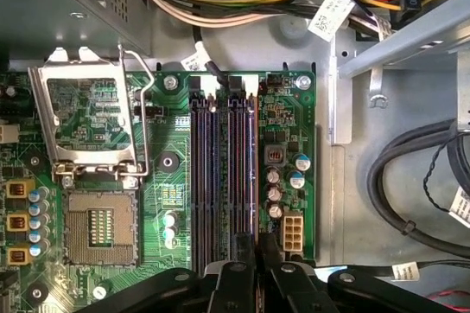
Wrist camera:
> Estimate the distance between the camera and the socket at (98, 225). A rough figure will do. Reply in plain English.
Approximately 7 inches.
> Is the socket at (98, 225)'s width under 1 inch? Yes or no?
no
